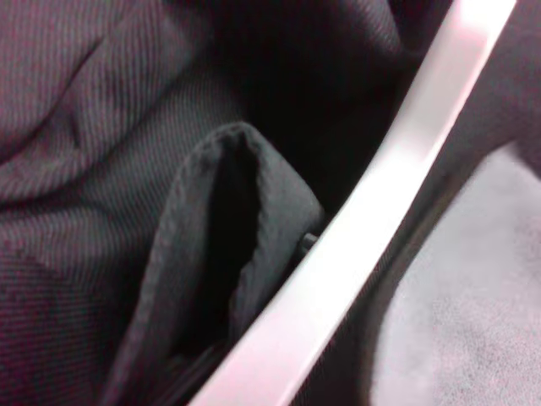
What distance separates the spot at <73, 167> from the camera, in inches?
4.1 in
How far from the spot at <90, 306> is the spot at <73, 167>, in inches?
1.2 in
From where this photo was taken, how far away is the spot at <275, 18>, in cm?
11.2 cm
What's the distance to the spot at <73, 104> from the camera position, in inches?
4.1 in
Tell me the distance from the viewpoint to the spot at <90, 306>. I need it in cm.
11.0 cm
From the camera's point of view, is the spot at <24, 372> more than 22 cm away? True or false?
false
